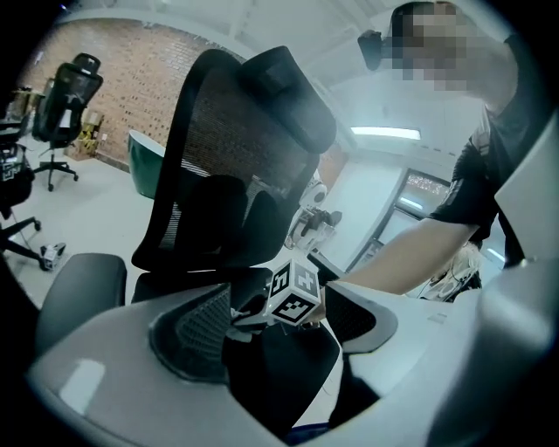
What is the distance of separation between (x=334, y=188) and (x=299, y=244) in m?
1.674

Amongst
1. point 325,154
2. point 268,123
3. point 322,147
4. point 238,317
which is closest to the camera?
point 238,317

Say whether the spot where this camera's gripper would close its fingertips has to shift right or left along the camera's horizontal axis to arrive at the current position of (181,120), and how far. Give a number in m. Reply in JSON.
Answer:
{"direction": "left", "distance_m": 0.195}

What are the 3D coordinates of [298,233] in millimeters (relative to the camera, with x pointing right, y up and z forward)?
(399, -246, 2806)

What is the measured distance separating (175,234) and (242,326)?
25.8cm

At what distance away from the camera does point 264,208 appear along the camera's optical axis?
41.3cm

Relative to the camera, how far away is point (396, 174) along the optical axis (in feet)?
6.577

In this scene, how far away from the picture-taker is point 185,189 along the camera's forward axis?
0.790 ft

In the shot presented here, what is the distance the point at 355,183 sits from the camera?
2.670 m

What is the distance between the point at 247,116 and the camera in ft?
0.868

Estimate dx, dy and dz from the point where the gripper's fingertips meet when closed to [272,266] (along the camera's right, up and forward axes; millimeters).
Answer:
(-105, -520, 1532)

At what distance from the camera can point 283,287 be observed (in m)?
0.194

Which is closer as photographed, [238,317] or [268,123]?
[238,317]

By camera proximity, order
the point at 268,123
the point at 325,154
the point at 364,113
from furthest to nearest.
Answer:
1. the point at 325,154
2. the point at 364,113
3. the point at 268,123

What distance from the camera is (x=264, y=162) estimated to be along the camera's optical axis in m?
0.350

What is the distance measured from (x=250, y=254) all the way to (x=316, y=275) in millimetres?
301

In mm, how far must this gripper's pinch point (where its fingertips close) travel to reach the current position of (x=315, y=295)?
117

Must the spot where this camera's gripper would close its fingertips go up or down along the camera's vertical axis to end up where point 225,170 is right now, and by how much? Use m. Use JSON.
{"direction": "up", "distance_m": 0.175}

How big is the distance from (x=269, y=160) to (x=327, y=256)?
9.057ft

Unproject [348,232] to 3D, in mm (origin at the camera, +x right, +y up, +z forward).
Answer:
(1418, -216, 2521)

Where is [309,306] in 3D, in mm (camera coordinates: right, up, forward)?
(47, -133, 186)

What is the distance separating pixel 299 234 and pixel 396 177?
2.281m

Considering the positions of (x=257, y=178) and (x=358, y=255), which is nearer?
(x=257, y=178)

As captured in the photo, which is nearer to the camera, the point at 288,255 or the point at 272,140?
the point at 272,140

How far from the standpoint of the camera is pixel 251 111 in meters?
0.262

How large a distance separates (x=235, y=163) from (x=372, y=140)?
10.648ft

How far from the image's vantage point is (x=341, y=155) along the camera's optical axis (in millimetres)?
2884
